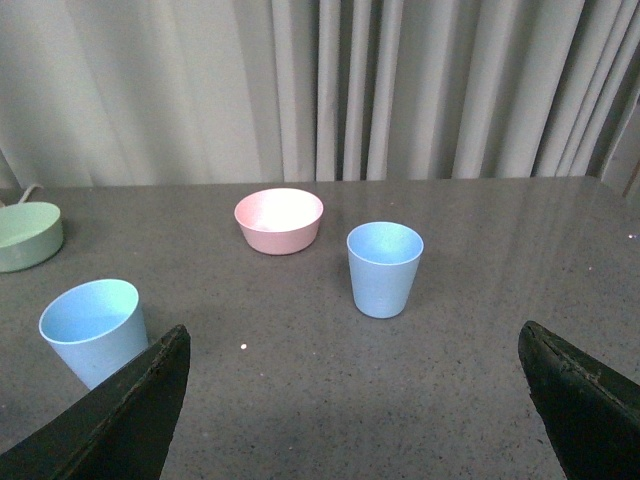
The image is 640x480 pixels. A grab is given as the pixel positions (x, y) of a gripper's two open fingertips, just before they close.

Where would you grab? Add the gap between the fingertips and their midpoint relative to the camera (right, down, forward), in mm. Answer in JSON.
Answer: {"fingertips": [[42, 357], [152, 310]], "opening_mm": 90, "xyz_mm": [-190, 76, 343]}

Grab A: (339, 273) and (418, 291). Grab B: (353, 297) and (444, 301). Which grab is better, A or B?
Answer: A

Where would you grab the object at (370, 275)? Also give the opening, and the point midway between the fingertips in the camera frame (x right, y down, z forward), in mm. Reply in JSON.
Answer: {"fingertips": [[339, 278], [424, 286]], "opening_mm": 85, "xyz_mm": [61, 38, 401]}

